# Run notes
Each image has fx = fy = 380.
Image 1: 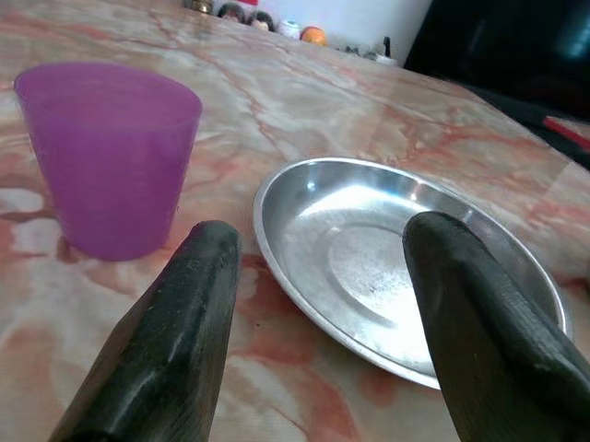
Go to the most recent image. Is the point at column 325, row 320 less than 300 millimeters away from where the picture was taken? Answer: yes
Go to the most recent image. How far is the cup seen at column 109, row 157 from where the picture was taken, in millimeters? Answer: 156 millimeters
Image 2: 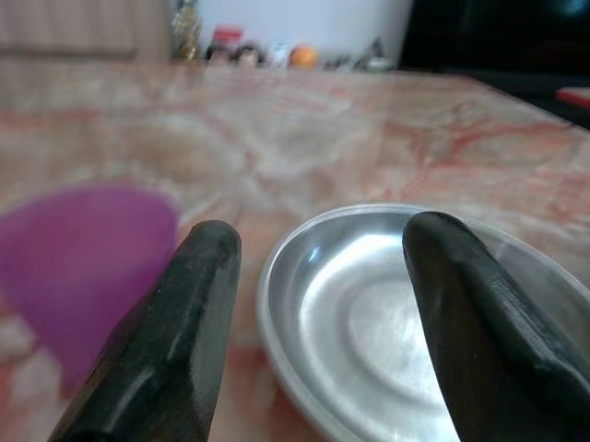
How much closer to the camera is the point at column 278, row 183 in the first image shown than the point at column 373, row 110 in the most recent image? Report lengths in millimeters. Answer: 363 millimeters
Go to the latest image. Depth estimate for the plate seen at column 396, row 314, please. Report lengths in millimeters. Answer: 236 millimeters
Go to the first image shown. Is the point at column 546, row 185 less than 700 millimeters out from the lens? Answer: yes
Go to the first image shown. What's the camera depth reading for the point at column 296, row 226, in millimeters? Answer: 252 millimeters
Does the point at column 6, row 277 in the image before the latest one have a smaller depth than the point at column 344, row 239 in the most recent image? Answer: yes
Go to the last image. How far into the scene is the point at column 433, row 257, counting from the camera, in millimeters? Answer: 87 millimeters
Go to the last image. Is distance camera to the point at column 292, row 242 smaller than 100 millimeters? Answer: no
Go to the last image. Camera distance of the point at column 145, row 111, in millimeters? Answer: 528 millimeters
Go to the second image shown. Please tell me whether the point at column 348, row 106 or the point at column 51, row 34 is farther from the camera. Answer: the point at column 51, row 34
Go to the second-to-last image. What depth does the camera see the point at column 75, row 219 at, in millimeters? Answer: 181 millimeters
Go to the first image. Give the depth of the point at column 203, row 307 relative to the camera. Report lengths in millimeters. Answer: 65 millimeters
